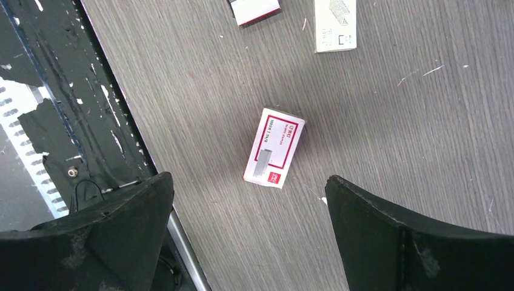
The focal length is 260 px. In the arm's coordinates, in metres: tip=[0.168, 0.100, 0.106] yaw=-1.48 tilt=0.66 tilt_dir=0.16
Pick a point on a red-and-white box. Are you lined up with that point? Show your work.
Red-and-white box: at (280, 127)
Going straight down, the gripper lands at: (255, 149)
Gap right in the image: about 0.022 m
Gap up in the image: about 0.019 m
Image right, in the arm's axes = (cos(yaw), sin(yaw)) = (cos(-1.48), sin(-1.48)) = (0.091, -0.996)
Image up, in the arm's axes = (-sin(yaw), cos(yaw)) = (0.996, 0.091)
Move = gap right * image right + gap up * image up = 0.022 * (0.091, -0.996) + 0.019 * (0.996, 0.091) = (0.021, -0.020) m
Target = tip + move = (0.168, 0.100) + (0.021, -0.020) = (0.189, 0.080) m
Length of the move = sqrt(0.021^2 + (-0.020)^2) = 0.029 m
Lined up (within 0.02 m)? 0.029 >= 0.02, so no
